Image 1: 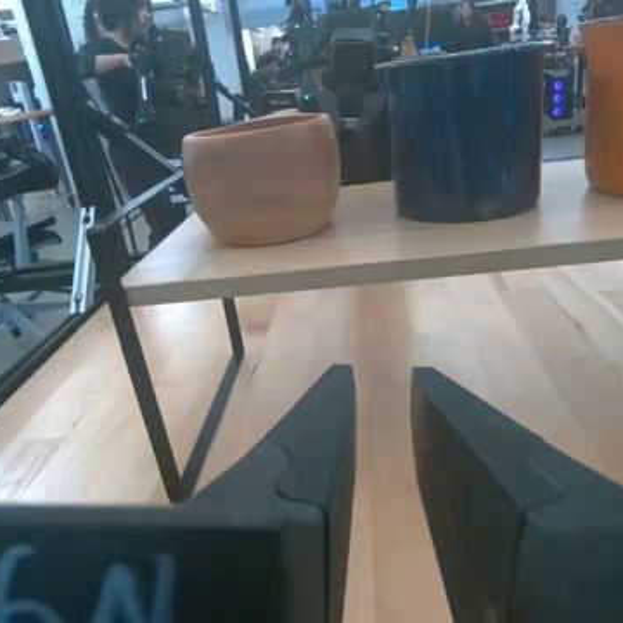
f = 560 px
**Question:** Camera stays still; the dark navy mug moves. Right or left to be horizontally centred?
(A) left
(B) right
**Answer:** A

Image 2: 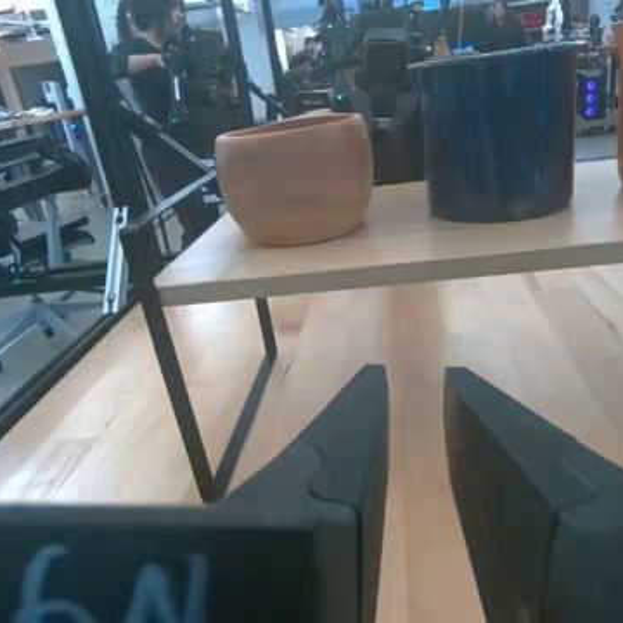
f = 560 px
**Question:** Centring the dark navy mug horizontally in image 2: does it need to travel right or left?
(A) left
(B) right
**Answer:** A

